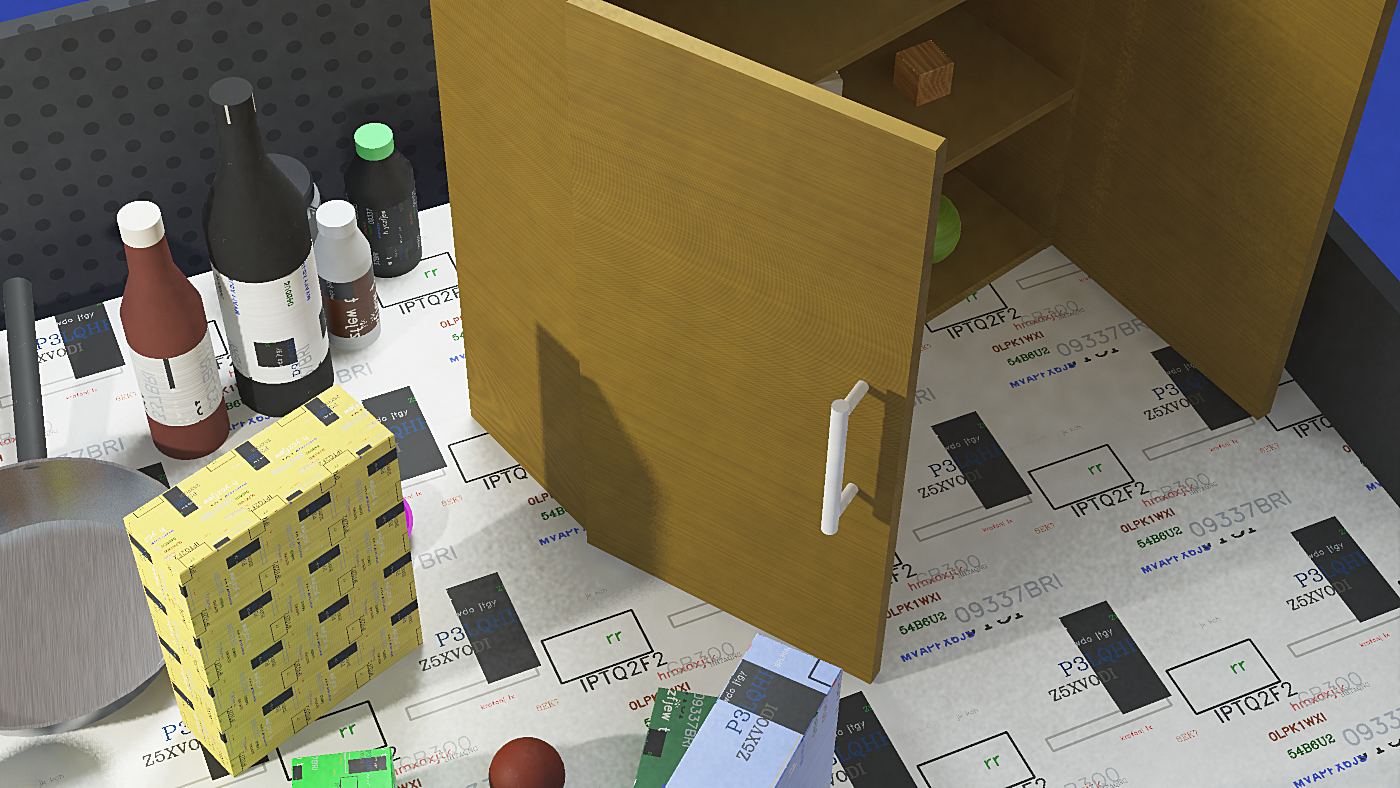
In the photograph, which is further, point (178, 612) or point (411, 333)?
point (411, 333)

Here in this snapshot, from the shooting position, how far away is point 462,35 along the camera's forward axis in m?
1.423

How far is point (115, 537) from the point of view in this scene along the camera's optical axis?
165.2 cm

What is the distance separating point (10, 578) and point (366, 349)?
0.333 metres

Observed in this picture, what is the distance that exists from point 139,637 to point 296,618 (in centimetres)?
18.9

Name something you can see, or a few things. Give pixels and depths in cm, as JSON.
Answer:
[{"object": "bottle", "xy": [263, 265], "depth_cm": 161.3}]

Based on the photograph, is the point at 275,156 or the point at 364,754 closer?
the point at 364,754

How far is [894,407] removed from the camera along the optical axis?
1.357 m

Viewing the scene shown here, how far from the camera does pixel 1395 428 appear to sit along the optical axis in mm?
1665

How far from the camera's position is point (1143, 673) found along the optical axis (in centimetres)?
158.8

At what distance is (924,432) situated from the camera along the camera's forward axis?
173.6 cm

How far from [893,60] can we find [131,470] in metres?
0.668

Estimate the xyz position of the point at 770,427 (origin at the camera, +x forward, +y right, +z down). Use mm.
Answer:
(1439, 46, 22)

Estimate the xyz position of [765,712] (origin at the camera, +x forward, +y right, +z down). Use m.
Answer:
(1.221, 0.036, 0.175)

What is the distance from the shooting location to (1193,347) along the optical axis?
5.811 ft

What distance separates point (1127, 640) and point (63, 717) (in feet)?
2.481

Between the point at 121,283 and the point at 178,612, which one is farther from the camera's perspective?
the point at 121,283

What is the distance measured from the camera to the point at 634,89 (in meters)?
1.294
